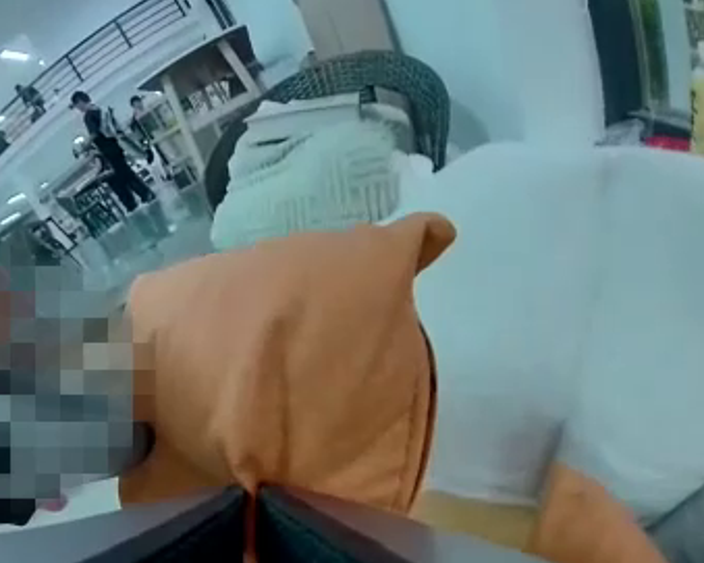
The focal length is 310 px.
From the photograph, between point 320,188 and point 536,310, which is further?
point 320,188

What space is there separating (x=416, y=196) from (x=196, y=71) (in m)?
1.645

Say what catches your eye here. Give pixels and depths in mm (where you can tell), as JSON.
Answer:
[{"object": "white backrest", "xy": [609, 306]}, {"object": "orange cushion", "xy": [298, 368], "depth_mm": 104}]

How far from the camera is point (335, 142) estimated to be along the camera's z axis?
486 millimetres

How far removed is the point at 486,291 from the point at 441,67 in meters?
0.578

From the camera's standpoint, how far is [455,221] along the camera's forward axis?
1.131ft

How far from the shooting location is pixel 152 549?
0.043 metres

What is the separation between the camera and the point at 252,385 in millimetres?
99

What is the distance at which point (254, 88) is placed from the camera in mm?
1396

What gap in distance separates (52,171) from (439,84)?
21.772 ft

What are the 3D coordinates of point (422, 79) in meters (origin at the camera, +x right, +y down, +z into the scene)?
(0.152, -0.385, 0.586)

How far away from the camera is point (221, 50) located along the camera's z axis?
1.275 m

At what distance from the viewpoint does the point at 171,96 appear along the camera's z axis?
4.286 feet

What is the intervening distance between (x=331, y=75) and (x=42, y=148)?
667.2 cm

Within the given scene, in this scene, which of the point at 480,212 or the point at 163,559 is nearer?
the point at 163,559

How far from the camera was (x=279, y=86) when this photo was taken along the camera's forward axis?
76.5cm

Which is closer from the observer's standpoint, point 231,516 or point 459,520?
point 231,516

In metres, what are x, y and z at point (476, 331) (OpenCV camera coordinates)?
(0.129, 0.048, 0.327)
